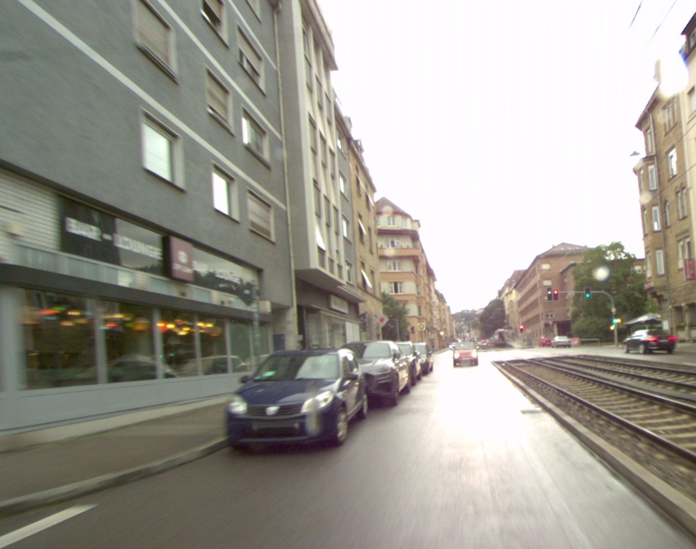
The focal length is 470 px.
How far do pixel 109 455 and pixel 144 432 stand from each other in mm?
2084

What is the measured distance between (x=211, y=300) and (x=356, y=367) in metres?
6.02

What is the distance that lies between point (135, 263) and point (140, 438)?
4.09m

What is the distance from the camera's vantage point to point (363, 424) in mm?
9645

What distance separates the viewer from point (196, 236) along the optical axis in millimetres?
13686

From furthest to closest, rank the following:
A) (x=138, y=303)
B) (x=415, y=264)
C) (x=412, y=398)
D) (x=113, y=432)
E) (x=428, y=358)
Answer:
(x=415, y=264)
(x=428, y=358)
(x=412, y=398)
(x=138, y=303)
(x=113, y=432)

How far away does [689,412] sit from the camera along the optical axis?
25.5 feet

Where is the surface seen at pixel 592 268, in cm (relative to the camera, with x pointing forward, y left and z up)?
(6584, -3687, 144)

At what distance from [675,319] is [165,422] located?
34995 mm

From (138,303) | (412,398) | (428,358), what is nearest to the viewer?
(138,303)

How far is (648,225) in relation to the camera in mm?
34410

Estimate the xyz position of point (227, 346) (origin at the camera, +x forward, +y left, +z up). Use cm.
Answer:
(1432, 316, -210)

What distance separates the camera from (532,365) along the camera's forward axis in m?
25.2

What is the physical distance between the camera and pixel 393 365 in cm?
1237

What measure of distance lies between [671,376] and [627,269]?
193 feet

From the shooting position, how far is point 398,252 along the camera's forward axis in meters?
67.7

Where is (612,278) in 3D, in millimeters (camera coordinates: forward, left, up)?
(62580, -38416, -24)

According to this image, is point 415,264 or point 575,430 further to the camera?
point 415,264

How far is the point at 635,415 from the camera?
8303mm

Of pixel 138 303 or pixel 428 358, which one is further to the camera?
pixel 428 358

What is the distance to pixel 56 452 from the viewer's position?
8.40m

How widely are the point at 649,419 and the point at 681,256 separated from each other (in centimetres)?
2941

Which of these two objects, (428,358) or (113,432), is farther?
(428,358)
